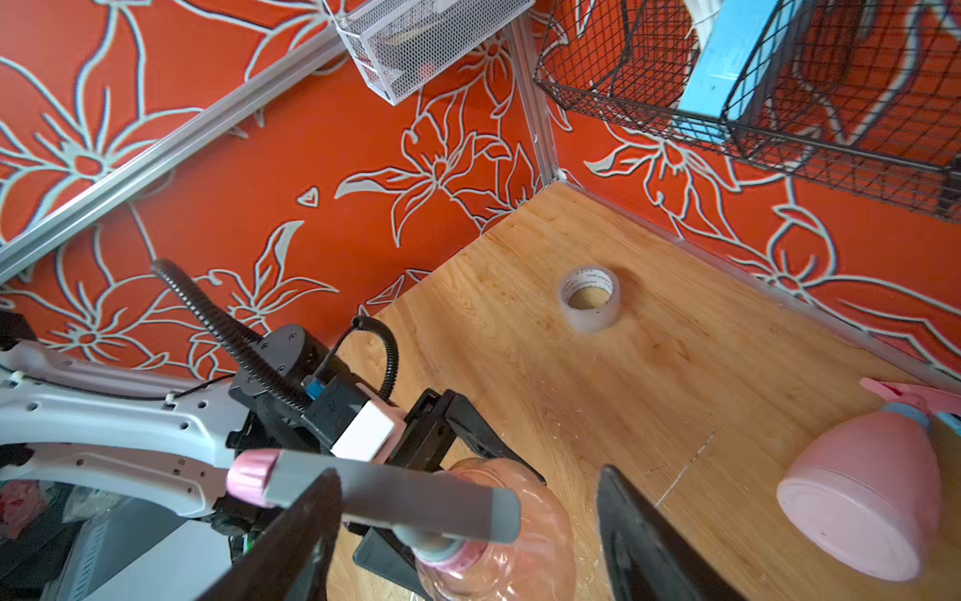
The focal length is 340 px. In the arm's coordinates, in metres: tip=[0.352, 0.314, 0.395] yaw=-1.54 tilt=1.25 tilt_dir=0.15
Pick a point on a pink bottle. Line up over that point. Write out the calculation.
Pink bottle: pixel (857, 500)
Going straight down, the gripper lands at: (485, 496)
Gap right in the picture ≈ 0.214 m
Gap up in the picture ≈ 0.045 m
Picture right, in the arm's axes = (cos(yaw), sin(yaw)) = (cos(-1.54), sin(-1.54)) = (0.031, -1.000)
Picture up, in the arm's axes = (-sin(yaw), cos(yaw)) = (1.000, 0.031)
Move = gap right × picture right + gap up × picture up = 0.214 × (0.031, -1.000) + 0.045 × (1.000, 0.031) = (0.052, -0.213) m
Goal = tip + move = (0.352, 0.314) + (0.052, -0.213) = (0.404, 0.101) m
Length of the move = √(0.052² + (-0.213)²) = 0.219 m
Lined up to begin with (within 0.02 m)? 0.219 ≥ 0.02, so no
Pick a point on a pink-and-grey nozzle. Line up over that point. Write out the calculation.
Pink-and-grey nozzle: pixel (396, 503)
Going straight down, the gripper lands at: (485, 496)
Gap right in the picture ≈ -0.024 m
Gap up in the picture ≈ -0.002 m
Picture right, in the arm's axes = (cos(yaw), sin(yaw)) = (cos(-1.54), sin(-1.54)) = (0.031, -1.000)
Picture up, in the arm's axes = (-sin(yaw), cos(yaw)) = (1.000, 0.031)
Move = gap right × picture right + gap up × picture up = -0.024 × (0.031, -1.000) + (-0.002) × (1.000, 0.031) = (-0.003, 0.024) m
Goal = tip + move = (0.352, 0.314) + (-0.003, 0.024) = (0.349, 0.338) m
Length of the move = √((-0.003)² + 0.024²) = 0.024 m
Lined up to begin with (within 0.02 m)? 0.024 ≥ 0.02, so no
